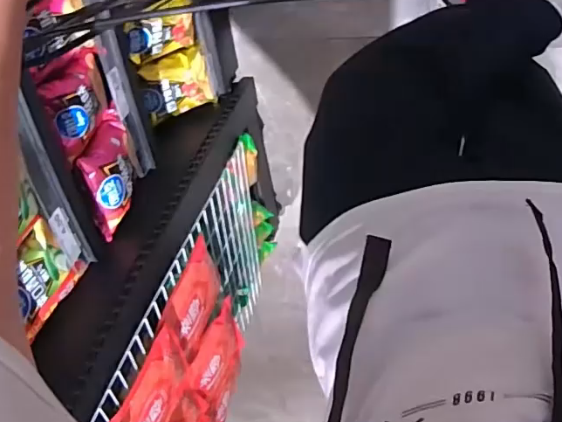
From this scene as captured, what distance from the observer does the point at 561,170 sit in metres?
0.53

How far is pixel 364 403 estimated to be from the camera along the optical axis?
379mm

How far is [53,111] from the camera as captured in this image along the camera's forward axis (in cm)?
73.7

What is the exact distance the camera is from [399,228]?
0.50m

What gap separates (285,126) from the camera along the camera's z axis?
139.1 cm

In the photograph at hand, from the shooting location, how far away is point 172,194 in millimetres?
984

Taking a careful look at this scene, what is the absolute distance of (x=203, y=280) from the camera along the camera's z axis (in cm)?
93.8

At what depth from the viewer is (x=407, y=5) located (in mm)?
1091

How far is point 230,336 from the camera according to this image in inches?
42.25

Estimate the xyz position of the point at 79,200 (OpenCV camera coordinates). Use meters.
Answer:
(-0.318, -0.016, 0.805)
